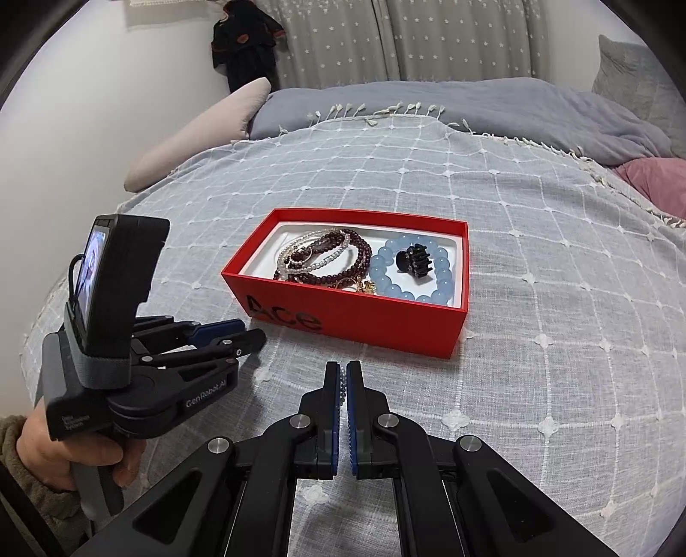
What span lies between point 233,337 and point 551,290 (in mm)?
274

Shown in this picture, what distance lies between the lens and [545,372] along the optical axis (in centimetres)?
14.9

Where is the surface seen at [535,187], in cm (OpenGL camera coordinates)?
(27.5, 16.5, -28.0)

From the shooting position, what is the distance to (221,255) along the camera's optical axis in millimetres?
308

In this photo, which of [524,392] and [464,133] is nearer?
[524,392]

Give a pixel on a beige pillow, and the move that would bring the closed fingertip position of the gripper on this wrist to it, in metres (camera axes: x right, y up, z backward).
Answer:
[193, 142], offset (-0.512, 0.578, -0.538)

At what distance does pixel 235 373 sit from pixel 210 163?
0.72 metres

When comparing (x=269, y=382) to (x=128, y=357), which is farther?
(x=269, y=382)

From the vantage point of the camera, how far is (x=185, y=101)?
4.055 ft

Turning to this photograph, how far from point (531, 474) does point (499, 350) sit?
0.10 metres

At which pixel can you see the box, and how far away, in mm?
(365, 321), 174 mm

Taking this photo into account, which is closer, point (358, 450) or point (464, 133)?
point (358, 450)

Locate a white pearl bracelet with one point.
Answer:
(342, 381)

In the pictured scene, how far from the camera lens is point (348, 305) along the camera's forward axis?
16.6 cm

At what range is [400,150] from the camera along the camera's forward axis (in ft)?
1.46

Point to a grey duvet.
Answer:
[472, 103]

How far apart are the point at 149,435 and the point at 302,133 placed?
2.375ft

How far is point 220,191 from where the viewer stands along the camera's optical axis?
0.46 metres

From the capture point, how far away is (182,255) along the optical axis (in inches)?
13.16

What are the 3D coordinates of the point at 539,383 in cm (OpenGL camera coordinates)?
(14.0, -5.9, -14.6)

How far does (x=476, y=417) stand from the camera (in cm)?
14.5
